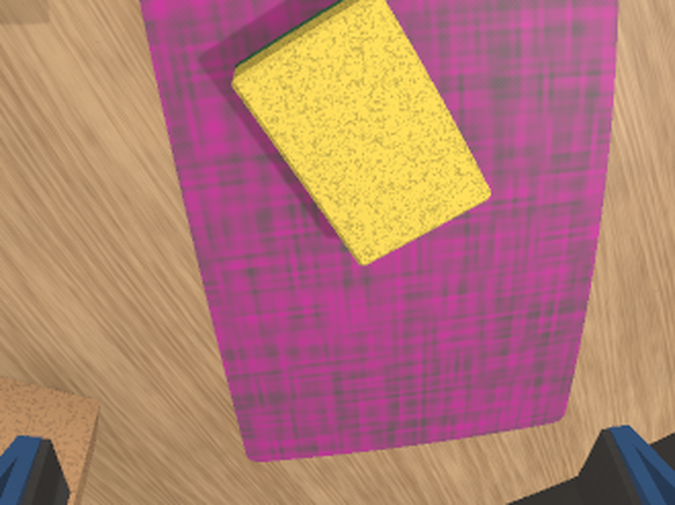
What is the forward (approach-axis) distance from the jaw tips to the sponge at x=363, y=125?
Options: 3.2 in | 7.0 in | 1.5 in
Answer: 7.0 in
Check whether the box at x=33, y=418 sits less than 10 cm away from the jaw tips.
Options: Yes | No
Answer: No
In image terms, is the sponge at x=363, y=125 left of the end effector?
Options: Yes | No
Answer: No
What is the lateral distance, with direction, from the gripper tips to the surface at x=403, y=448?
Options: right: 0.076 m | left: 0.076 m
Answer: right: 0.076 m
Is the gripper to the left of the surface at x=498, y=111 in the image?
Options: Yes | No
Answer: Yes
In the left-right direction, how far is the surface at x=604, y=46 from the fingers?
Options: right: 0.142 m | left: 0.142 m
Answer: right: 0.142 m
